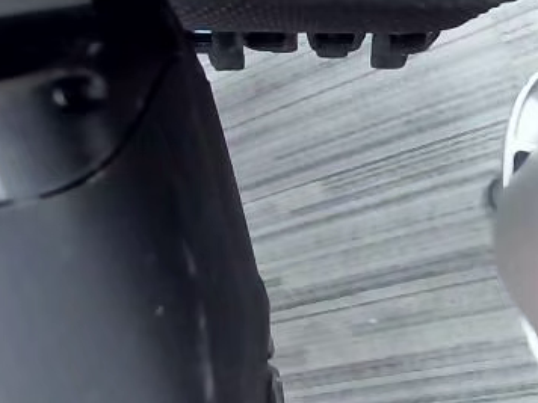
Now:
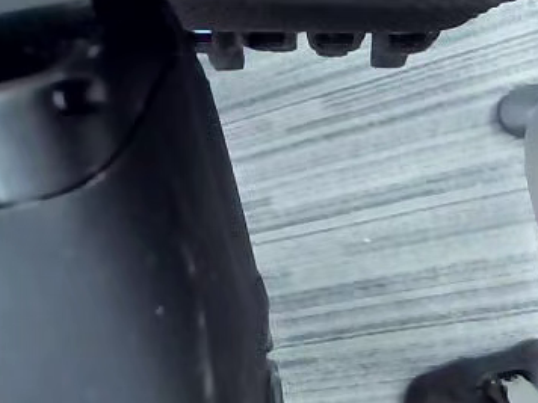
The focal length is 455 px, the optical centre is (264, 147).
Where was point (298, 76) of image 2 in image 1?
[298, 159]
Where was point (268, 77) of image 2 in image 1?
[271, 161]
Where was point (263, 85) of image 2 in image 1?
[268, 168]
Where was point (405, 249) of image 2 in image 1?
[410, 329]
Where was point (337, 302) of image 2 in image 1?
[349, 379]
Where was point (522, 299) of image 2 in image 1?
[528, 381]
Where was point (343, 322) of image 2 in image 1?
[355, 399]
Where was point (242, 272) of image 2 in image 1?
on the gripper
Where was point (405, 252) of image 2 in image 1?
[411, 332]
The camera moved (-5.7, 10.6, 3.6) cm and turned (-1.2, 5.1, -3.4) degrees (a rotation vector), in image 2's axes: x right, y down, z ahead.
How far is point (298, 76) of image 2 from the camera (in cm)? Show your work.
Match in image 1: (298, 159)
Lens distortion: small
With the camera's turn undone = (298, 159) rotated by (1.2, -5.1, 3.4) degrees = (257, 150)
Shift in y = 150 - 76 = 74 px
Pixels from centre = 150 - 147 = 3 px
Depth = (focal length × move down - pixels from centre × move ahead) / shift = (455 × 10.6 - 3 × 3.6) / 74 = (4823 - 10.8) / 74 = 4812.2 / 74 = 65.0 cm
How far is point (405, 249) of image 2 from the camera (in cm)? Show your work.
Match in image 1: (410, 329)
Lens distortion: small
With the camera's turn undone = (410, 329) rotated by (1.2, -5.1, 3.4) degrees = (355, 321)
Shift in y = 321 - 249 = 72 px
Pixels from centre = 321 - 147 = 174 px
Depth = (focal length × move down - pixels from centre × move ahead) / shift = (455 × 10.6 - 174 × 3.6) / 72 = (4823 - 626.4) / 72 = 4196.6 / 72 = 58.3 cm
